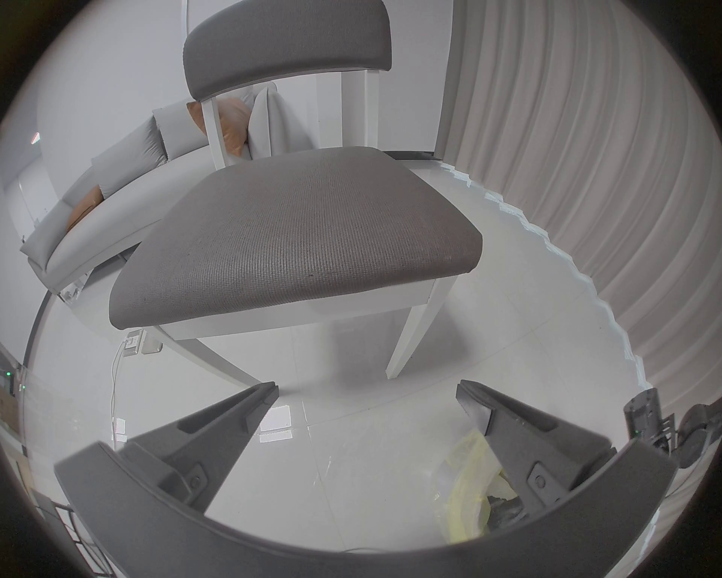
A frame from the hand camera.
> Work out how far point x=223, y=240 is from the camera's viewpoint. No need to be exact.
145 mm
> Is point x=197, y=237 at a shallower depth than point x=347, y=140?
Yes
> Tell me if point x=318, y=405 is beyond 900 mm from the camera.
No
> Point x=408, y=465 vs point x=340, y=213, which is nearer the lens?
Point x=340, y=213
> Estimate how far point x=340, y=213 lies from point x=223, y=240 in the physical scene. No need to be exact.
105 mm
> How far is point x=516, y=189 from me, looking through this camera? No need to be exact.
1015 mm
